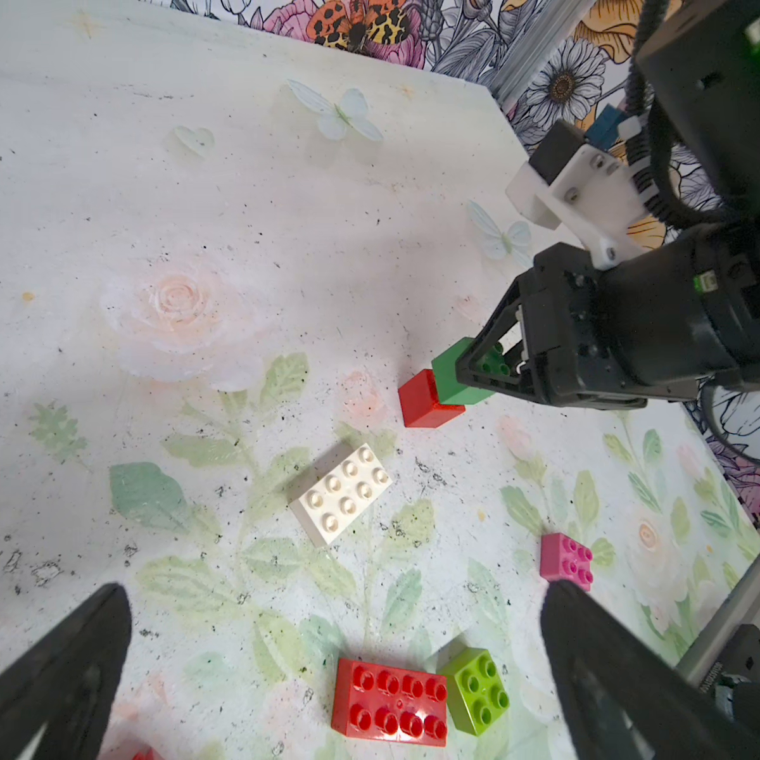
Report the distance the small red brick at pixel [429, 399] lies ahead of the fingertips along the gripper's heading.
20.8 centimetres

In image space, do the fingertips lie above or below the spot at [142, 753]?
above

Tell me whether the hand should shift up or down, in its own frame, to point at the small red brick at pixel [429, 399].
down

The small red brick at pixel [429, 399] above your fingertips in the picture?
yes

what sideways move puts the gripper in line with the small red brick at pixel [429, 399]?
6.4 centimetres to the right

